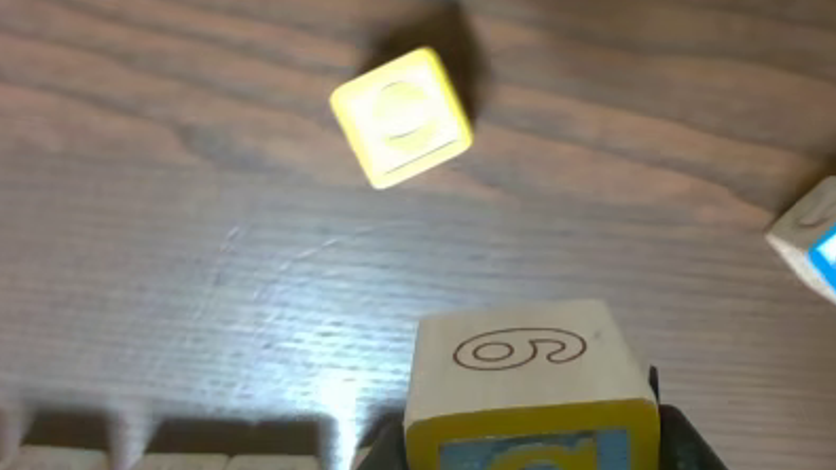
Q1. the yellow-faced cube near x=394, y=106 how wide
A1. That'd be about 0.032 meters.

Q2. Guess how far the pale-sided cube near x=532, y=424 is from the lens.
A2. It's 0.081 meters away.

